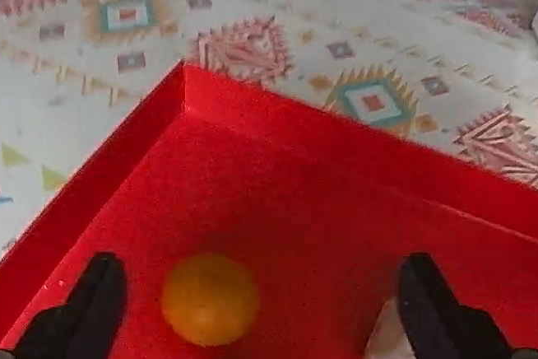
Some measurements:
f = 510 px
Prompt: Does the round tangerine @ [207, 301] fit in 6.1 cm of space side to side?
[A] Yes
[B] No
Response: [A]

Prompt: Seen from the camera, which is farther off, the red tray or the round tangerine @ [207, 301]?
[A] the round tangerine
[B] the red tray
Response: [B]

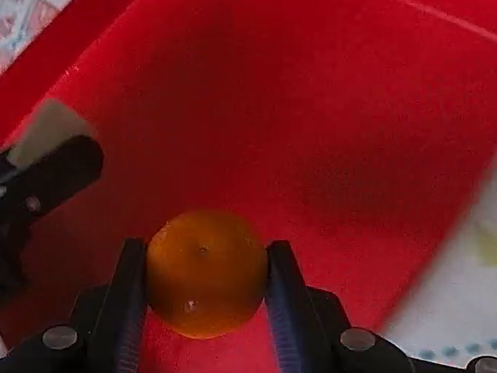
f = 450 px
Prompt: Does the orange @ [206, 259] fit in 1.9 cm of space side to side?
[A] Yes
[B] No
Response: [B]

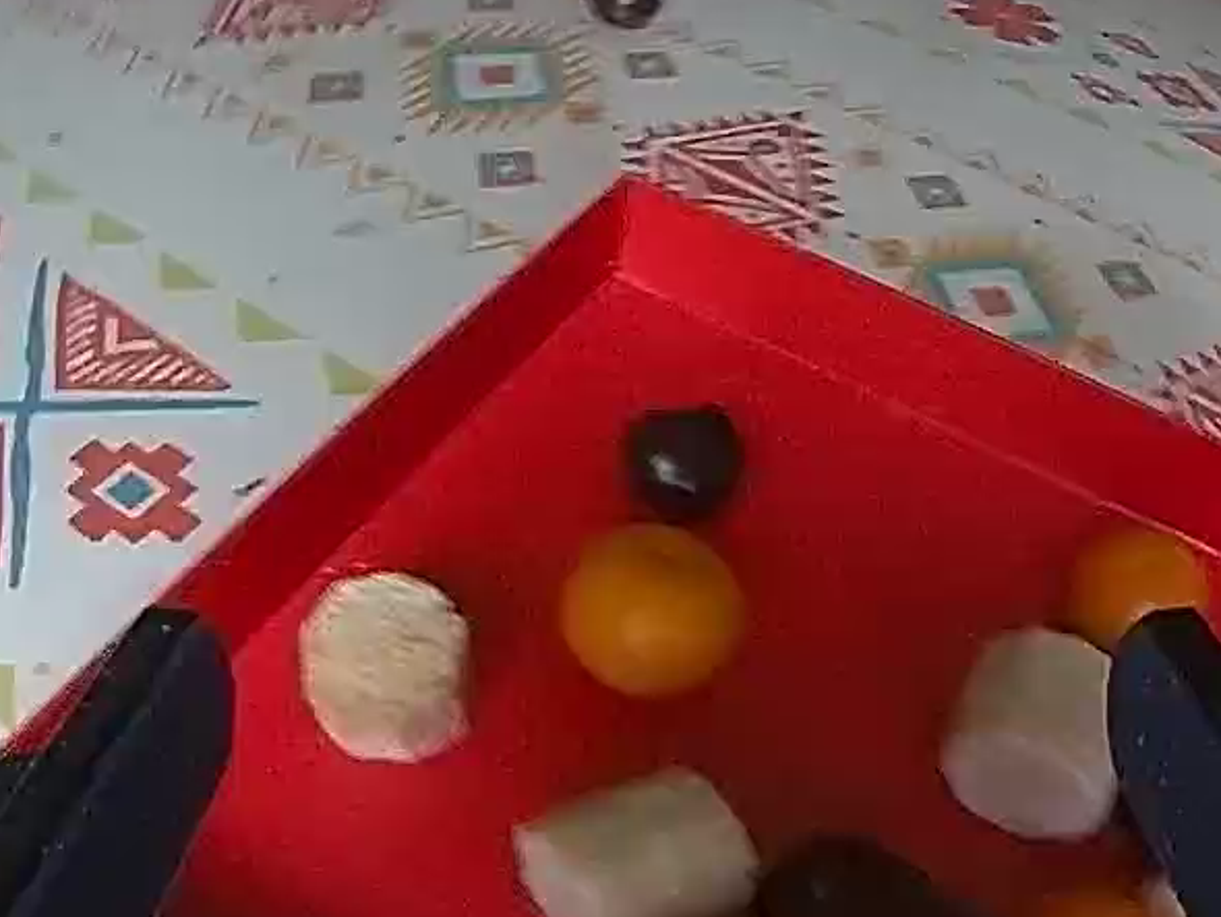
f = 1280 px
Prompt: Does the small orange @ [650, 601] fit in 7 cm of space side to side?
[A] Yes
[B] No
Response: [A]

